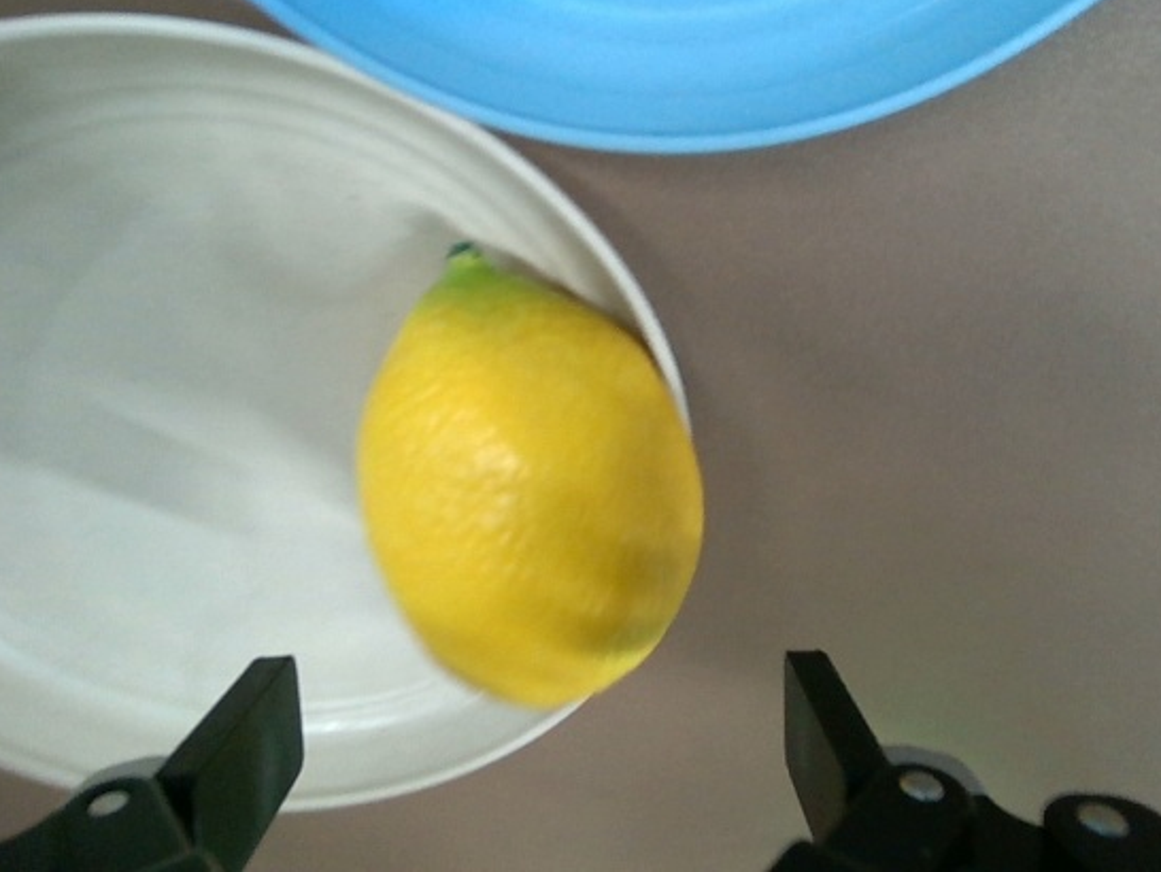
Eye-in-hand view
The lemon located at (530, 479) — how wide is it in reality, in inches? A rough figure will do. 3 in
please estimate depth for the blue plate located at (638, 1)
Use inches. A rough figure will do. 6 in
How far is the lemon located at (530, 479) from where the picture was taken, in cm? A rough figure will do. 15 cm
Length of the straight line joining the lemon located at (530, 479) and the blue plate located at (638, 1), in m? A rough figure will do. 0.09 m
